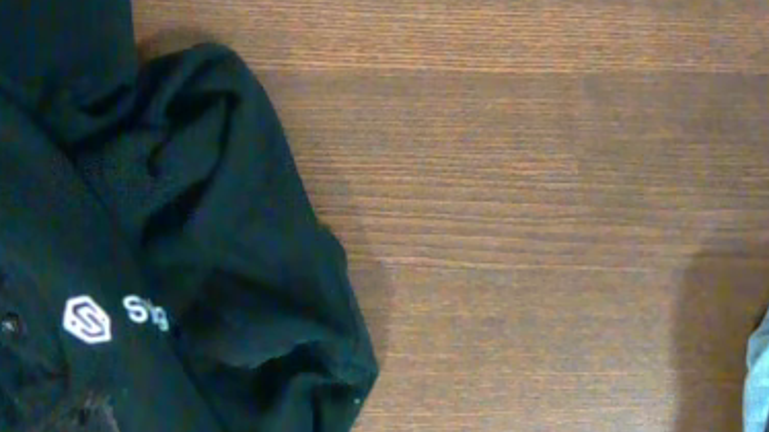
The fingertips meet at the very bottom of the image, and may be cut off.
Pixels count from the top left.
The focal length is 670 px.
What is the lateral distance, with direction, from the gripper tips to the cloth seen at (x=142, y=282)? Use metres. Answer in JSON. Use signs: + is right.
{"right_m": -0.133}
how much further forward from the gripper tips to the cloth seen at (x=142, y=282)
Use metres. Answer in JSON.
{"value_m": 0.171}
